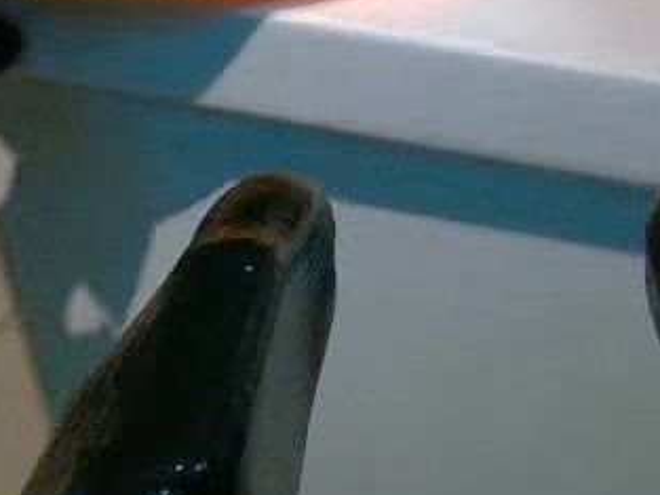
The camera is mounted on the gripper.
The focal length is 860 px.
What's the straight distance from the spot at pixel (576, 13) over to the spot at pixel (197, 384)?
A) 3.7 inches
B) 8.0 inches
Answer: B
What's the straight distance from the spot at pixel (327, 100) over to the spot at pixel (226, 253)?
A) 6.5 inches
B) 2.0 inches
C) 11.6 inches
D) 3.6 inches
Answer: A
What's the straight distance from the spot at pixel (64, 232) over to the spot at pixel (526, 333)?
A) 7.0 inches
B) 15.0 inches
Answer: A
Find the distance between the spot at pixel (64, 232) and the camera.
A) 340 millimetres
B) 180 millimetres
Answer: A
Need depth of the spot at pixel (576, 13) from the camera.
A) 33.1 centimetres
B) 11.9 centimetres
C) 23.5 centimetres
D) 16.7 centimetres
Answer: C
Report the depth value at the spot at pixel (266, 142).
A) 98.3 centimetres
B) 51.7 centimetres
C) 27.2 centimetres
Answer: C
